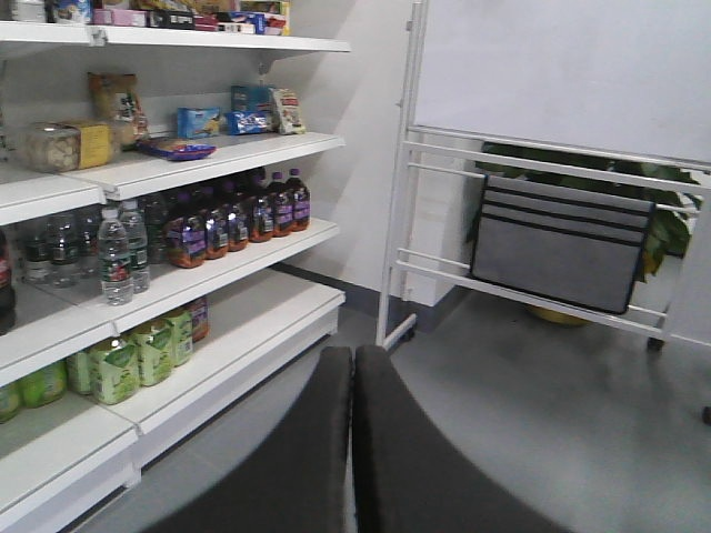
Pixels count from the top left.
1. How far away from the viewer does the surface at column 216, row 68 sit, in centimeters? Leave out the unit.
175.3
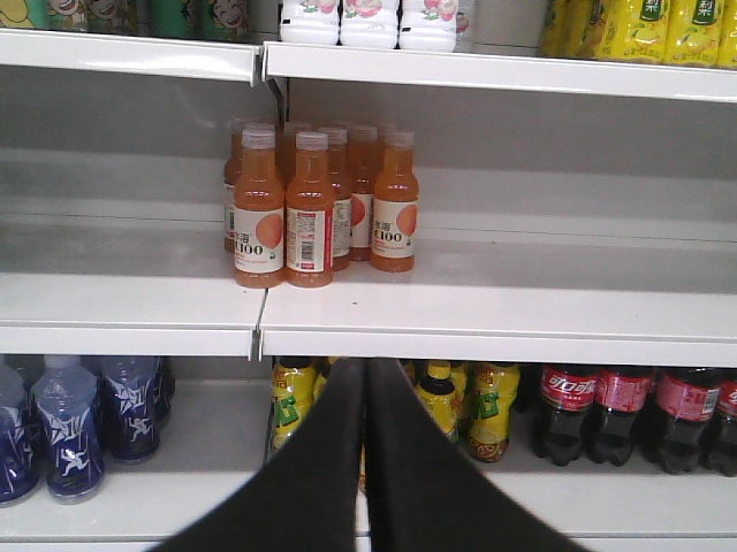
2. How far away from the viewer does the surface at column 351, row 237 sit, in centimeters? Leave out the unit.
83.9
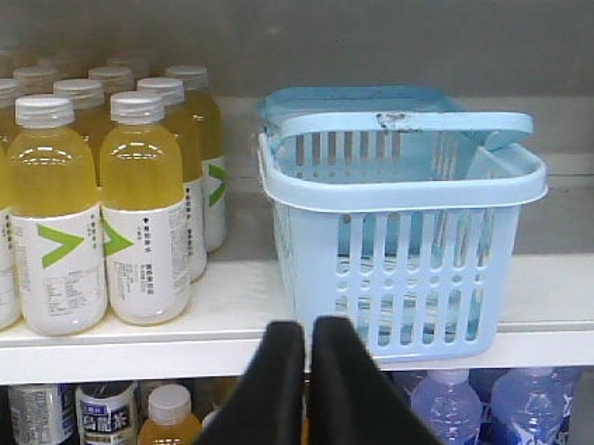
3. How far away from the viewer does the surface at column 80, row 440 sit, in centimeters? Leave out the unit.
72.5
